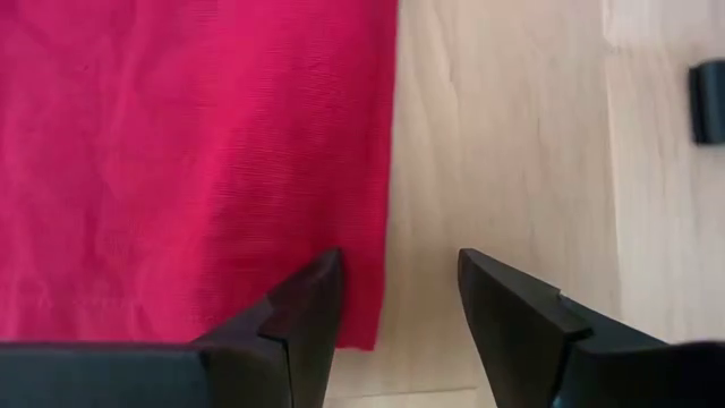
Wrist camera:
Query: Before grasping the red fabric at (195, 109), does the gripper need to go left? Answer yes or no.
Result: yes
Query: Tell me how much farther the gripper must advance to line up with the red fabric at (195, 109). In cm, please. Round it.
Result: around 2 centimetres
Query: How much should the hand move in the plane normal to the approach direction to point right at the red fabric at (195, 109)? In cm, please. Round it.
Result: left by 6 centimetres; up by 5 centimetres
